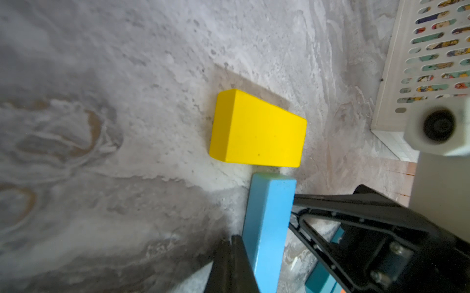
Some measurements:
How far do you reckon the yellow block located at x=258, y=133 is from the blue block located at x=273, y=187? Answer in a sentence.
Answer:
The estimated distance from the blue block located at x=273, y=187 to the yellow block located at x=258, y=133 is 0.030 meters.
open gripper how much for the yellow block located at x=258, y=133? Answer in a sentence.
Answer:
For the yellow block located at x=258, y=133, the width is 0.029 meters.
How far back from the lens is the blue block located at x=273, y=187? Answer in a sentence.
Answer:
The camera sees the blue block located at x=273, y=187 at a depth of 0.090 meters.
Work out how far the yellow block located at x=258, y=133 is from the camera's viewpoint. Answer in a sentence.
Answer:
The yellow block located at x=258, y=133 has a depth from the camera of 0.080 meters.
